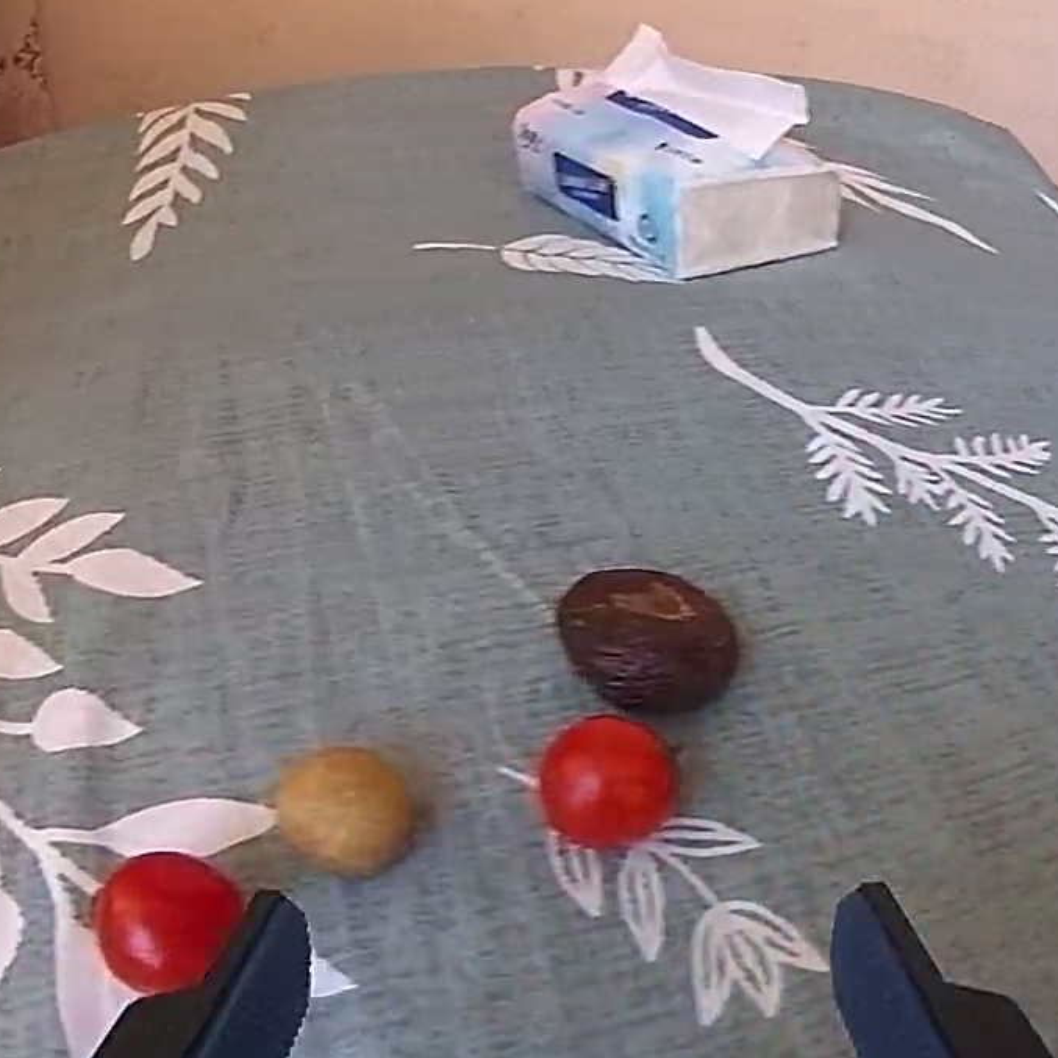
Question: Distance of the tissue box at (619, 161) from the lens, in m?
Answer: Estimated at 0.353 m.

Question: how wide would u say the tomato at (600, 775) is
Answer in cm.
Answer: Approximately 2.7 cm.

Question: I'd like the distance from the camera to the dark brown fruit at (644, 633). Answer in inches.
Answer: It's about 8.2 in away.

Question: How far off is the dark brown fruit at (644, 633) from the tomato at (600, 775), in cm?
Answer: I get 3.8 cm.

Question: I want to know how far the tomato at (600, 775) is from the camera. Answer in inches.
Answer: It's 7.3 in away.

